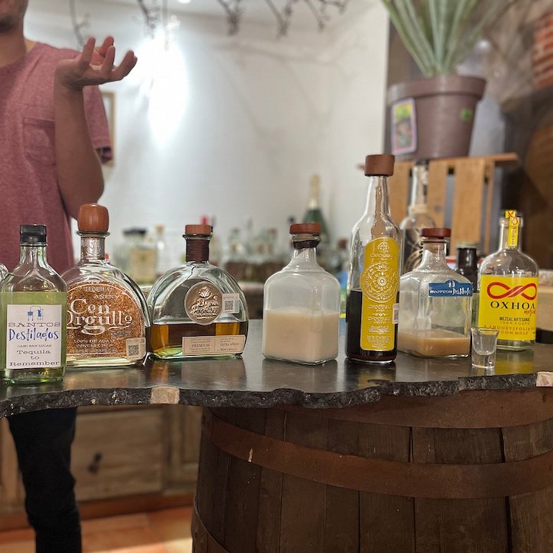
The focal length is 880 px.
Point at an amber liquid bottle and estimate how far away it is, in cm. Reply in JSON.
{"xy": [373, 272], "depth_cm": 125.2}
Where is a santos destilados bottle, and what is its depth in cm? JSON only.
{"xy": [32, 316], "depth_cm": 110.7}
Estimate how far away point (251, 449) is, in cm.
121.1
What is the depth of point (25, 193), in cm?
150.2
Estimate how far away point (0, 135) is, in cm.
150.6
